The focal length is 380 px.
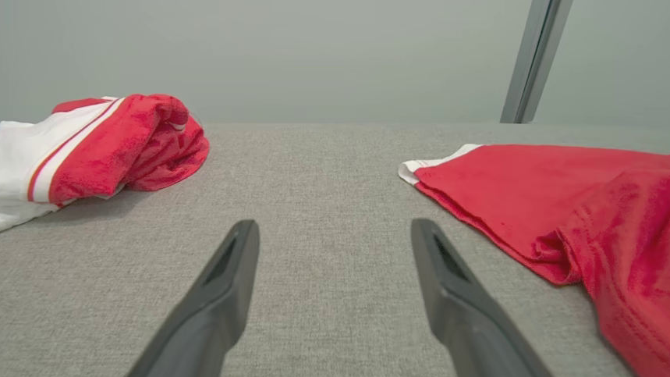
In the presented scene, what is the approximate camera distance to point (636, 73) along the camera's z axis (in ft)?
2.127

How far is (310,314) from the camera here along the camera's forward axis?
18.9 centimetres

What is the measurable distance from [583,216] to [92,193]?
0.980 ft

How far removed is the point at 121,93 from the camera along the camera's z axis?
687 millimetres

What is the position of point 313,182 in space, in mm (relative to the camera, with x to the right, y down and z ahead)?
(-16, -5, 292)

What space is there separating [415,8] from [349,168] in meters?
0.409

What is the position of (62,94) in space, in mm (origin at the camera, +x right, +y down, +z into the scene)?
(-490, -168, 689)

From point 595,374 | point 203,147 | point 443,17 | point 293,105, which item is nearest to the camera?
point 595,374

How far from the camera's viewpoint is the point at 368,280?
0.672 feet

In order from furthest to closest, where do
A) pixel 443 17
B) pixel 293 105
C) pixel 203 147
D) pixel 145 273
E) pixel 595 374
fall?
1. pixel 293 105
2. pixel 443 17
3. pixel 203 147
4. pixel 145 273
5. pixel 595 374

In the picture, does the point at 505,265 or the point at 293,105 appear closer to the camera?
the point at 505,265

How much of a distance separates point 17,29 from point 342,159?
0.657 m

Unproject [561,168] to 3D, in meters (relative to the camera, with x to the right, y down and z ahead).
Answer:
(0.169, -0.015, 0.278)

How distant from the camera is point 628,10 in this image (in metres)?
0.596

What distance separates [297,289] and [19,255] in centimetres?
18.1

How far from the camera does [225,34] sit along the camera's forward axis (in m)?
0.630

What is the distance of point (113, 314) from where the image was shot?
0.192 m

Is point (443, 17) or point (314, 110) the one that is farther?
point (314, 110)

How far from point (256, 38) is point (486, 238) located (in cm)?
53.6

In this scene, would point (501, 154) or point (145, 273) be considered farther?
point (501, 154)

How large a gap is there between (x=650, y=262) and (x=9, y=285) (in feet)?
1.128

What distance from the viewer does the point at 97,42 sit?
2.097ft

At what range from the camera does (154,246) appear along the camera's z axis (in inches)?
9.20
